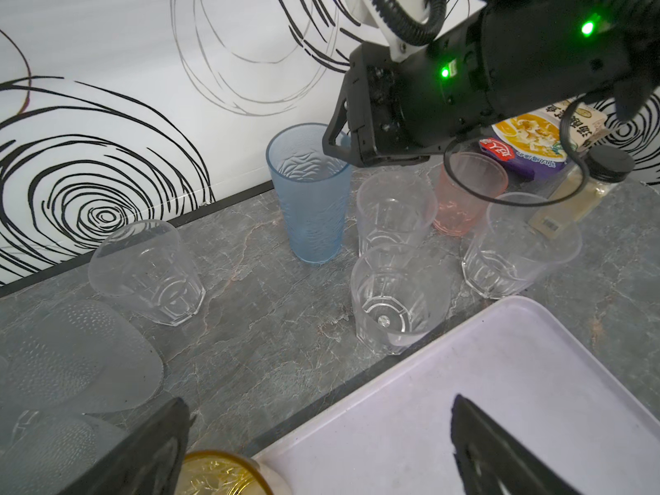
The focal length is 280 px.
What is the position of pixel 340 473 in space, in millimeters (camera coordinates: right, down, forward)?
(9, 184, 239)

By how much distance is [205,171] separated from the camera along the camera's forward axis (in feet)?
1.35

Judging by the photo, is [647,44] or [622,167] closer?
[647,44]

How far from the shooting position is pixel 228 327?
313 millimetres

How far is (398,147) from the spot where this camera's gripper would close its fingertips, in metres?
0.16

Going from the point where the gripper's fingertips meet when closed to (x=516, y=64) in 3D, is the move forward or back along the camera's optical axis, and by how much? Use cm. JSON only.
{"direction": "forward", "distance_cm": 4.3}

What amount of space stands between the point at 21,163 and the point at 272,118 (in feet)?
0.98

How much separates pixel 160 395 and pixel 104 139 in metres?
0.29

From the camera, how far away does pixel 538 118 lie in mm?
490

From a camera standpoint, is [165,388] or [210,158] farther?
[210,158]

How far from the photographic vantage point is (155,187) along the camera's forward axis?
1.288 ft

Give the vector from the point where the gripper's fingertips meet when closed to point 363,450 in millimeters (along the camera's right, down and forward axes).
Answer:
(33, 118, 154)

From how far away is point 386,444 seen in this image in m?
0.25

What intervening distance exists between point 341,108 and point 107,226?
0.38 m

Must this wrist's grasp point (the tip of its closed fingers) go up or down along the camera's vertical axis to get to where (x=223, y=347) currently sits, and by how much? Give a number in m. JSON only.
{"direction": "down", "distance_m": 0.051}

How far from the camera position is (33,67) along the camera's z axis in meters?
0.26

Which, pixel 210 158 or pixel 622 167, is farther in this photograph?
pixel 210 158

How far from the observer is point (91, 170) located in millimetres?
342

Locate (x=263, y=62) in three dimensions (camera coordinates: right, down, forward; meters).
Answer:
(-0.086, -0.222, 0.356)

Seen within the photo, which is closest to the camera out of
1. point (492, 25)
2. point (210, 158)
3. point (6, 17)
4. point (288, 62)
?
point (492, 25)

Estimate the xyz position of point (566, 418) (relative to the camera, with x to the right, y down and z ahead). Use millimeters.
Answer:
(219, 148, 263)

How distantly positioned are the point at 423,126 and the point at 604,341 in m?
0.31

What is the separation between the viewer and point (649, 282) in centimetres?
34.2

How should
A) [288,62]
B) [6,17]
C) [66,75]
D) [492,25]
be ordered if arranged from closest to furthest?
[492,25] < [6,17] < [66,75] < [288,62]

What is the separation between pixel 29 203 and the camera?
1.085ft

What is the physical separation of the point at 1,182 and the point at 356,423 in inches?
18.15

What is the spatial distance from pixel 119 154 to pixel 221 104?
14.1cm
